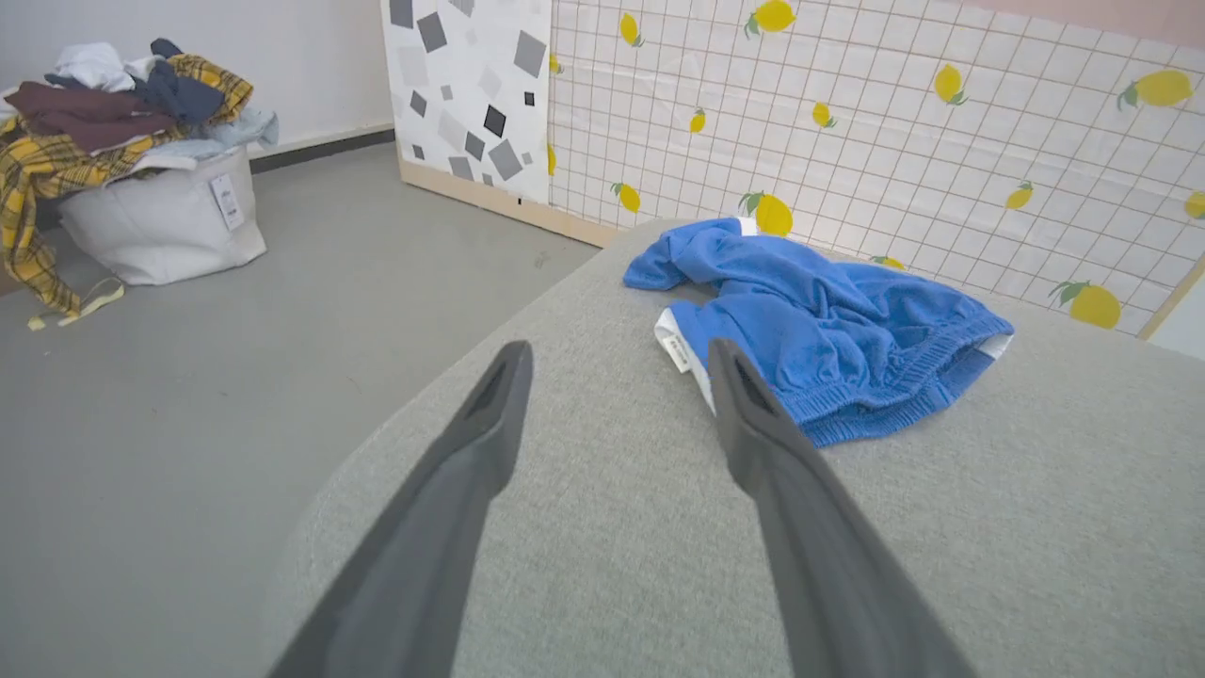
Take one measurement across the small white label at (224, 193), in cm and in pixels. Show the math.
Actual size ≈ 10.7 cm
Edges: (217, 176), (238, 225)
Size in the image = √((238 - 217)² + (225 - 176)²) = 53 px
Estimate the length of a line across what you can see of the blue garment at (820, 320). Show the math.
Actual size ≈ 21.7 cm
Edges: (684, 226), (945, 407)
Size in the image = √((945 - 684)² + (407 - 226)²) = 318 px
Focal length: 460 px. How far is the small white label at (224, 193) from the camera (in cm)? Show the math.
Distance = focal length · actual size / size in the image = 460 · 10.7 / 53 = 92.9 cm
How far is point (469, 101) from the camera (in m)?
1.184
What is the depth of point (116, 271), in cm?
96.0
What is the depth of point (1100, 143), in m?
0.672
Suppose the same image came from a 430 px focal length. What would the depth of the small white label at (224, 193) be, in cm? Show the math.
Distance = focal length · actual size / size in the image = 430 · 10.7 / 53 = 86.8 cm
